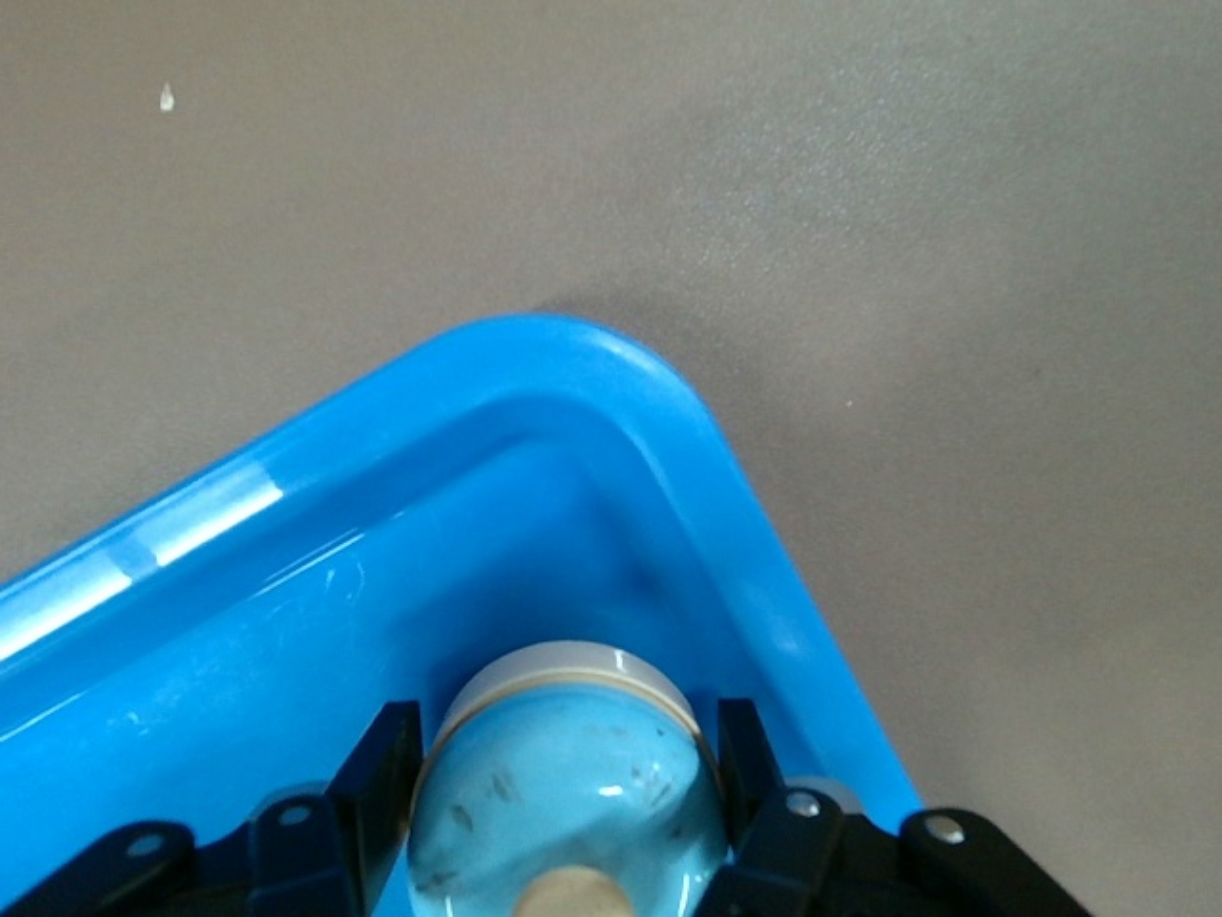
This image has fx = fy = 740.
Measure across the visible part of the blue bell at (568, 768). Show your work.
True size ≈ 4.3 cm
Opposite edges: (568, 640), (568, 866)
Size in pixels = 866 − 640 = 226 px
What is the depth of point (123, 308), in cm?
15.3
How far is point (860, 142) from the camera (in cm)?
15.5
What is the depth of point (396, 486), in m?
0.15
